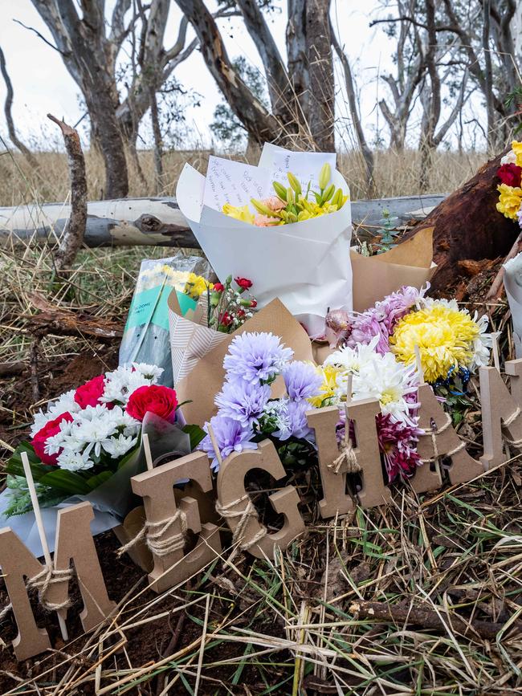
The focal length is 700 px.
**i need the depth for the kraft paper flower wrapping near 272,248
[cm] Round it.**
116 centimeters

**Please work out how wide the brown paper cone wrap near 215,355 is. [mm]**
228 millimeters

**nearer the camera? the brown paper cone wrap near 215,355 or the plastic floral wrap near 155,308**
the brown paper cone wrap

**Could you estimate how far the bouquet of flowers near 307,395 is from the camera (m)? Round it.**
1.05 meters

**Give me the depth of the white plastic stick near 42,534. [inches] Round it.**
35 inches

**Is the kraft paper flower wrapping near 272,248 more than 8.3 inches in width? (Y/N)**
Y

